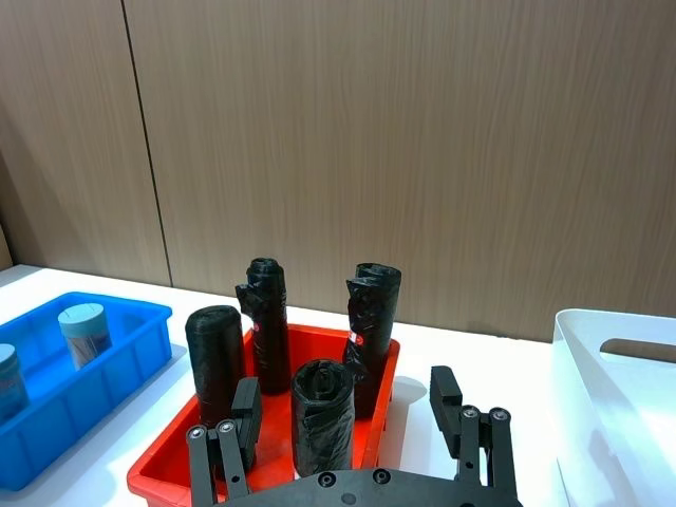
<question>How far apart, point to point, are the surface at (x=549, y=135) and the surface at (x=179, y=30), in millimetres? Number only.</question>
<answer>518</answer>
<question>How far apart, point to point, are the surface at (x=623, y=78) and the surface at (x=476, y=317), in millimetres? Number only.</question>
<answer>339</answer>
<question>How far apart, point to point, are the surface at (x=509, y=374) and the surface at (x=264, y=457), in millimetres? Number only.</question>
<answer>315</answer>
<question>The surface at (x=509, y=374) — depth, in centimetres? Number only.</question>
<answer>52.1</answer>
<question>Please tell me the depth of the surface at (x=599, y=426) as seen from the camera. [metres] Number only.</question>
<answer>0.285</answer>
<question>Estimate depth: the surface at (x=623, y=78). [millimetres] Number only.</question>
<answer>448</answer>
